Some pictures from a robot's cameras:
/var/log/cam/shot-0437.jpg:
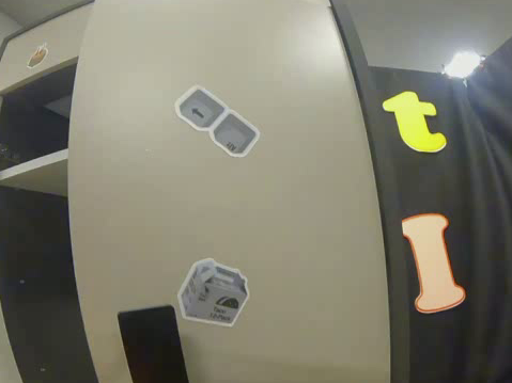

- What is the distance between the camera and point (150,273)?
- about 0.279 m
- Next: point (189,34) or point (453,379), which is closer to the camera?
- point (189,34)
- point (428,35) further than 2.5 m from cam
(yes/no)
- no
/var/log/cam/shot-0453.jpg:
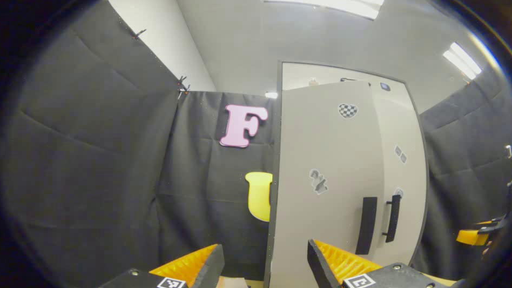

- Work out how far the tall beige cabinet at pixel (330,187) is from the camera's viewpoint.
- about 0.449 m
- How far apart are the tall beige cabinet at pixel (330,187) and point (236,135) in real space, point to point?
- about 1.038 m
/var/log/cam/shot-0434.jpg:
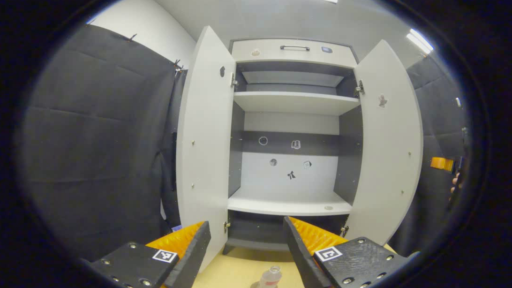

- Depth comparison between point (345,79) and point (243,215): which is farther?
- point (243,215)
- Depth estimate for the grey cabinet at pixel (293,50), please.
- about 0.510 m
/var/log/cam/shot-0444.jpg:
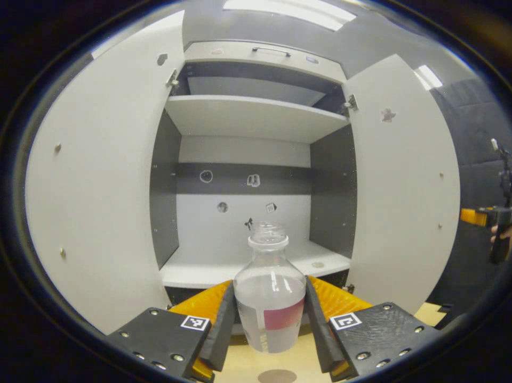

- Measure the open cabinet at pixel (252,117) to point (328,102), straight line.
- about 0.312 m
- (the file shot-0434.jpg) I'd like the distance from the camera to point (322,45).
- about 0.486 m
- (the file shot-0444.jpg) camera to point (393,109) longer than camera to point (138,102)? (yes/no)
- yes
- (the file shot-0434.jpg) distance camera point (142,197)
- about 0.783 m
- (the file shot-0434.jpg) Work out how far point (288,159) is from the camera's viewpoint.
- about 0.776 m
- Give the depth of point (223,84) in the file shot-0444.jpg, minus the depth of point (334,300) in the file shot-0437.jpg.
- 0.214 m
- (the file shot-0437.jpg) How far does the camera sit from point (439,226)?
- about 0.921 m
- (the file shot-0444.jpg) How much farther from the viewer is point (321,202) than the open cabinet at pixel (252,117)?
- about 0.146 m
